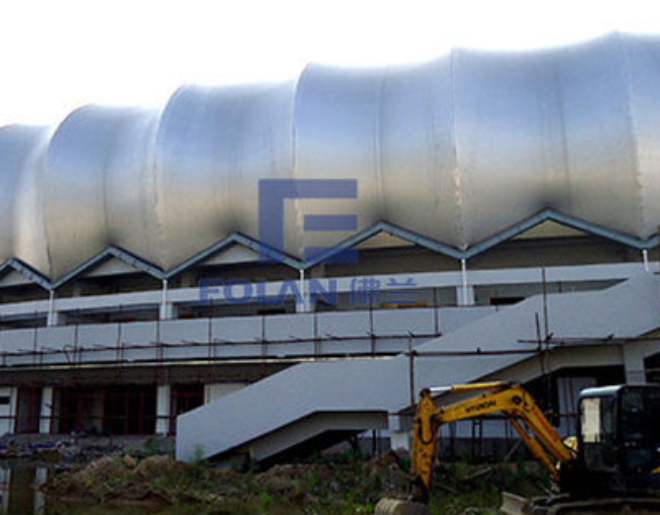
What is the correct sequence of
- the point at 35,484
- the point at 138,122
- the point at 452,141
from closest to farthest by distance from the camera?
the point at 35,484 < the point at 452,141 < the point at 138,122

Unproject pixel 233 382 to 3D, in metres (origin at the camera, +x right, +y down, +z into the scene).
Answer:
(-3.34, 4.34, 27.48)

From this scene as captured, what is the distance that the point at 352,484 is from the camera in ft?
51.7

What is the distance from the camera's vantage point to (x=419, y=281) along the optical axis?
27446 millimetres

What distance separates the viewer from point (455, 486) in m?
15.7

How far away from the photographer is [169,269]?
30554 mm

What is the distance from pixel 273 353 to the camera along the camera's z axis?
89.6ft

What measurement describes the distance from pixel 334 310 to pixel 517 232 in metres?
7.07

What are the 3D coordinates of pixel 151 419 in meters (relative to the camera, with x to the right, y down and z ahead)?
(-6.67, 6.04, 29.59)

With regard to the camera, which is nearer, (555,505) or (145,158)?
(555,505)

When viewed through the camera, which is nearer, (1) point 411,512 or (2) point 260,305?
(1) point 411,512

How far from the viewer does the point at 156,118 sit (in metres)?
32.3

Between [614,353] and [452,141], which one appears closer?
[614,353]

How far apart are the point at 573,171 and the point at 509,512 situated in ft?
55.9

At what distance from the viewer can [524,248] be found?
2956 cm

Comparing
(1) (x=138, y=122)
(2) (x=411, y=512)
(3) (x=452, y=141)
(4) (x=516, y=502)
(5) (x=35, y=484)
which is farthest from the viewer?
(1) (x=138, y=122)

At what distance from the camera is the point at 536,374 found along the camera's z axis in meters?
18.8

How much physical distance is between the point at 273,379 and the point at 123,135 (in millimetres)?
17296

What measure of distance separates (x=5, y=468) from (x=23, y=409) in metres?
9.92

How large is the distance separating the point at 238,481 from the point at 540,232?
1618 centimetres

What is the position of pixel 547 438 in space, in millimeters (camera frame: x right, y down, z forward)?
(3271, 2727, 12235)

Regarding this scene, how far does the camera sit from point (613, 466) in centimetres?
1146

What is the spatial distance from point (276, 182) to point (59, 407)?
12.3 m
